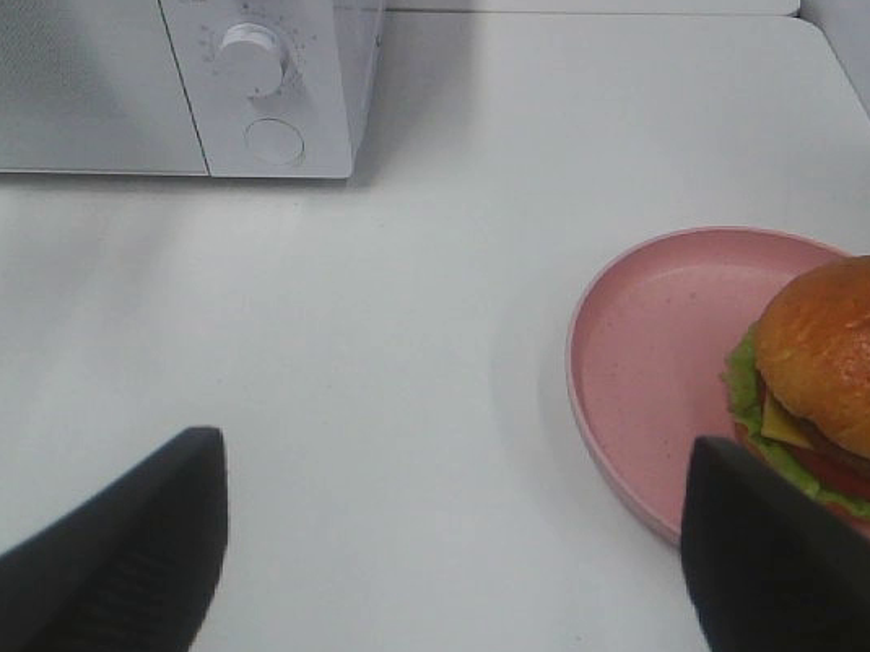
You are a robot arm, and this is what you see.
### Estimate the left/right move needed to align the gripper with the pink plate at [657, 365].
[A] 10.8 centimetres to the right
[B] 10.8 centimetres to the left
A

### Quick one: lateral offset from the jaws to the burger at [861, 381]?
[A] 15.3 centimetres to the right
[B] 15.3 centimetres to the left
A

### By how much should the gripper move forward to bring its tips level with the burger at [861, 381]?
[A] 17.0 centimetres
[B] 34.9 centimetres
[C] 71.8 centimetres
A

